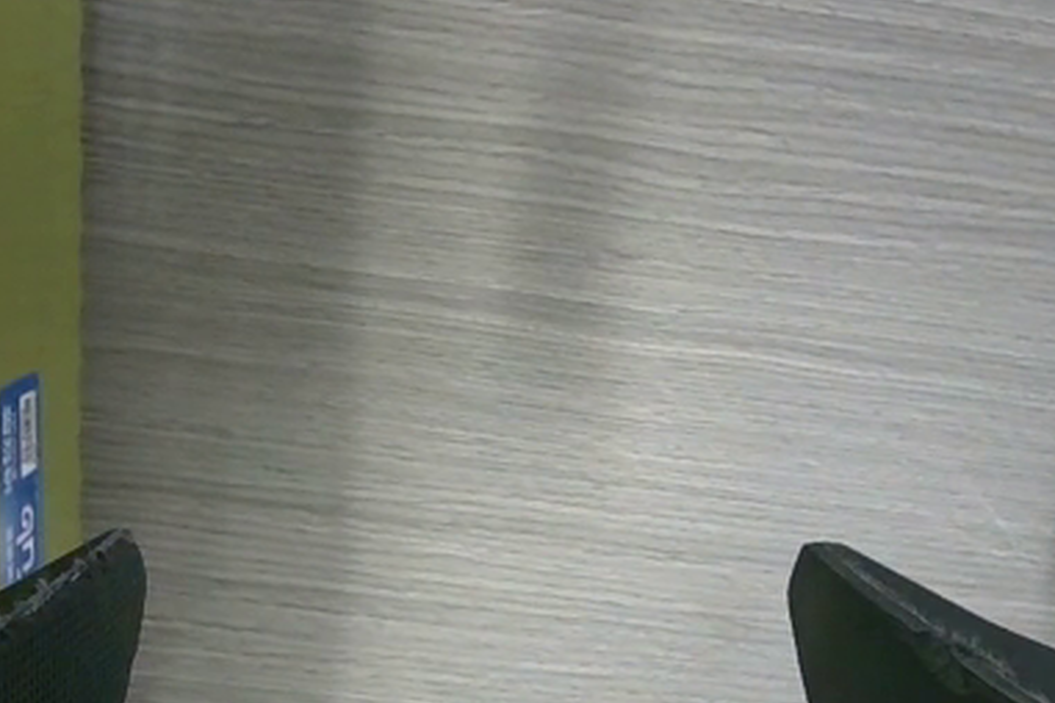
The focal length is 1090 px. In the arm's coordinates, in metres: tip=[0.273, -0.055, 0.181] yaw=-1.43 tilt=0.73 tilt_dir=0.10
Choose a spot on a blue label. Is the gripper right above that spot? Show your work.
Blue label: pixel (20, 402)
Spot straight below the gripper: (460, 408)
Error right in the image ≈ -0.094 m
Error up in the image ≈ 0.011 m
Image right, in the arm's axes = (cos(yaw), sin(yaw)) = (cos(-1.43), sin(-1.43)) = (0.140, -0.990)
Image up, in the arm's axes = (-sin(yaw), cos(yaw)) = (0.990, 0.140)
Move = error right · image right + error up · image up = -0.094 · (0.140, -0.990) + 0.011 · (0.990, 0.140) = (-0.002, 0.095) m
Goal = tip + move = (0.273, -0.055) + (-0.002, 0.095) = (0.271, 0.040) m
Distance to move = √((-0.002)² + 0.095²) = 0.095 m
Lined up (within 0.02 m)? 0.095 ≥ 0.02, so no
